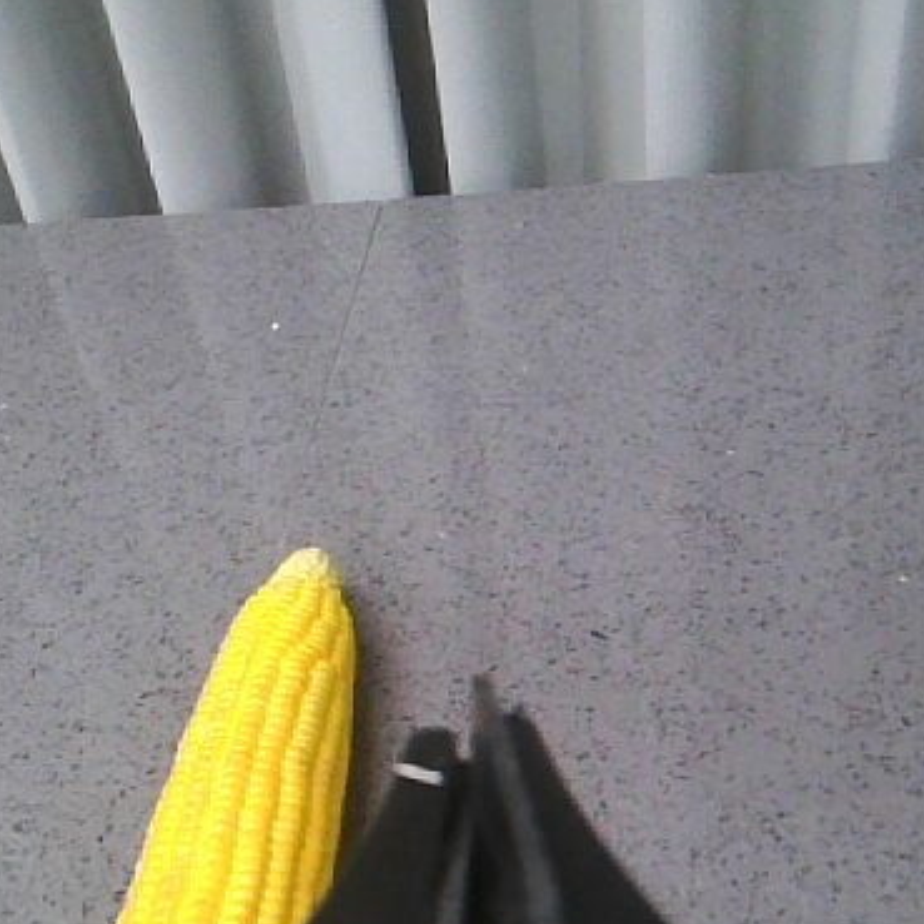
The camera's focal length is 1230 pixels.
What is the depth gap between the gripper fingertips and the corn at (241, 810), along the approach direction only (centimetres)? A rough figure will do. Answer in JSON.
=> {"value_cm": 17}
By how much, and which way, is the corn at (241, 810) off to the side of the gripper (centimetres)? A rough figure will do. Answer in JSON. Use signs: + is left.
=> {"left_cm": 6}
